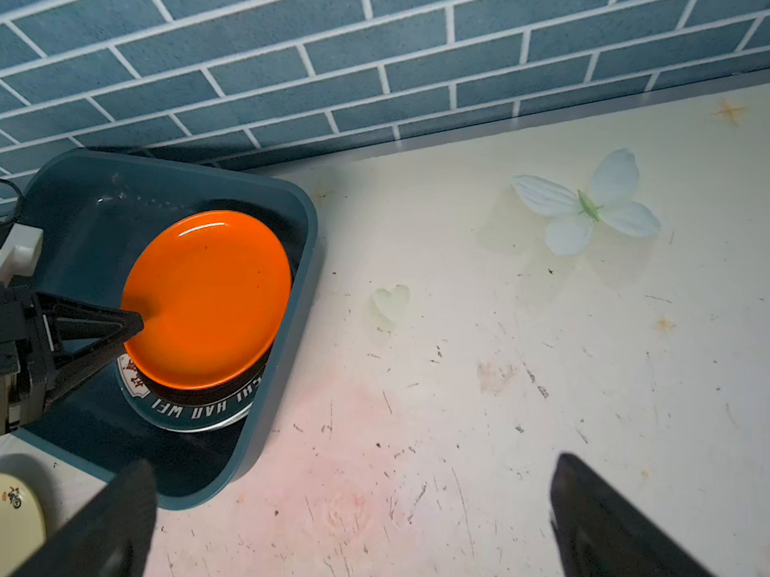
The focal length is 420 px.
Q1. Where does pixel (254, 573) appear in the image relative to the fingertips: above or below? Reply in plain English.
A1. In the image, pixel (254, 573) is below the fingertips.

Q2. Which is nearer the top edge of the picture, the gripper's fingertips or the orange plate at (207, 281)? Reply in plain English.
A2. The orange plate at (207, 281) is closer to the top edge than the gripper's fingertips.

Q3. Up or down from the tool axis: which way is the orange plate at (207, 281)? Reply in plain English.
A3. Go down.

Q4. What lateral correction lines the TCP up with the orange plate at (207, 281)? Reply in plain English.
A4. 4.9 in left or so.

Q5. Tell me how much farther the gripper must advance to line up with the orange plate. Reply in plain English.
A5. 10.4 in ahead.

